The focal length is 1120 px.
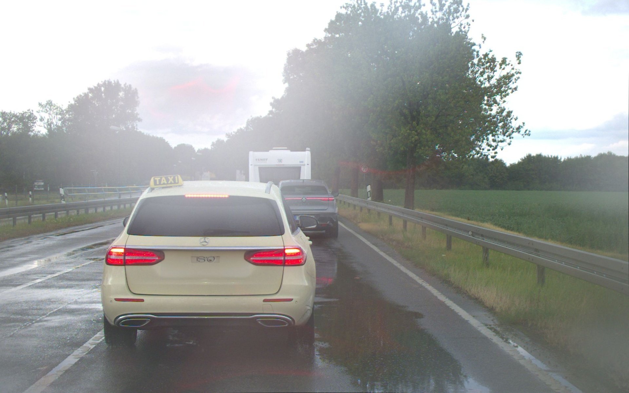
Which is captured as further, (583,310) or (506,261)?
(506,261)

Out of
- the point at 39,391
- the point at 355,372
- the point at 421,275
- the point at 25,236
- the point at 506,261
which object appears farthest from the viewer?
the point at 25,236

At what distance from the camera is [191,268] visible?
8834 mm

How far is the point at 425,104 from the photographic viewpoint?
5708 centimetres

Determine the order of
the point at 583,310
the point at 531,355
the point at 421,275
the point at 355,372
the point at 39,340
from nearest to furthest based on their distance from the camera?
the point at 355,372 → the point at 531,355 → the point at 39,340 → the point at 583,310 → the point at 421,275

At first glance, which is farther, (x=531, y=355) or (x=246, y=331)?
(x=531, y=355)

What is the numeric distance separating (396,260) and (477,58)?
114ft

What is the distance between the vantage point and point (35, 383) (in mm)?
8274

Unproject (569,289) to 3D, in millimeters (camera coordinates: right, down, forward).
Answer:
(3272, 1220, 14279)

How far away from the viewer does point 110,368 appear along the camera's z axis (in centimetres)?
880

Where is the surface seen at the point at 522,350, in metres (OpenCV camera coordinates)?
(1.86, 1.39, 9.94)

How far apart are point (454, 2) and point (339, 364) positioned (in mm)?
49538

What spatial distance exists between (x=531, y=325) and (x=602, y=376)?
2789mm

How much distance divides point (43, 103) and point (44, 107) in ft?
0.53

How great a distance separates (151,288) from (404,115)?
166 ft

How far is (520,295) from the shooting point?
13560mm

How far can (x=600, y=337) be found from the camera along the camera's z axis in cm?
1015

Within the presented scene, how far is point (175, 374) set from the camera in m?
8.85

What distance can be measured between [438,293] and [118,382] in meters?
6.78

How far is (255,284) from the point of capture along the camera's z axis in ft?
29.1

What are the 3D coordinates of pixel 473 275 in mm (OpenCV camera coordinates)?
(2337, 1203, 16275)

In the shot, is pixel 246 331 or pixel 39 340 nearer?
pixel 246 331

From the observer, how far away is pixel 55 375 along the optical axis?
345 inches
